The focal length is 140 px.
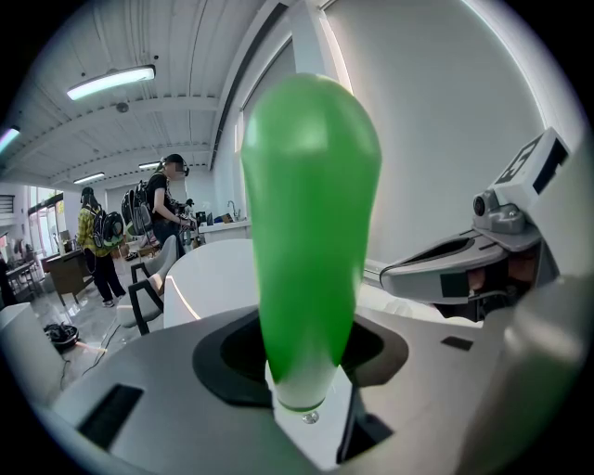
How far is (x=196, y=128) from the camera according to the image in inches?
85.19

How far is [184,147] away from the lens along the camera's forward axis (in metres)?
2.65

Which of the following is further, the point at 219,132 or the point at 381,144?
the point at 219,132

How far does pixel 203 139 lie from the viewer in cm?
269.5

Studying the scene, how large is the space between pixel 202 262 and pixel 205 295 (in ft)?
0.84

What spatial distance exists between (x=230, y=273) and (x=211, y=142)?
3.73 meters

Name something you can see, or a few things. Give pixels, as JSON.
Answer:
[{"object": "bottle", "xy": [311, 233]}]

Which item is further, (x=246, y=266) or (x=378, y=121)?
(x=246, y=266)

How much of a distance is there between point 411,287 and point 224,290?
0.74 meters

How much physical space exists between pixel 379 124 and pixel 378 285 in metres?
0.79

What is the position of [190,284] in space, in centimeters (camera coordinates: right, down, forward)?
(-53.9, 24.5, 58.1)

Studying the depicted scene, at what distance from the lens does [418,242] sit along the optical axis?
0.44 m

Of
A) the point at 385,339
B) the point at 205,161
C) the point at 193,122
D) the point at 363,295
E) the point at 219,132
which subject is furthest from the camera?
the point at 205,161

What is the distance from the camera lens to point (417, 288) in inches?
3.79

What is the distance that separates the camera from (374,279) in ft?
2.35

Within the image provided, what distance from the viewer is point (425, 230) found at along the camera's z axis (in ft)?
1.36

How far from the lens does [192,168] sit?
308.4 cm

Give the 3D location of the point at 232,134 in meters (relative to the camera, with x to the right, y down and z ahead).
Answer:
(-1.036, -1.605, 1.805)
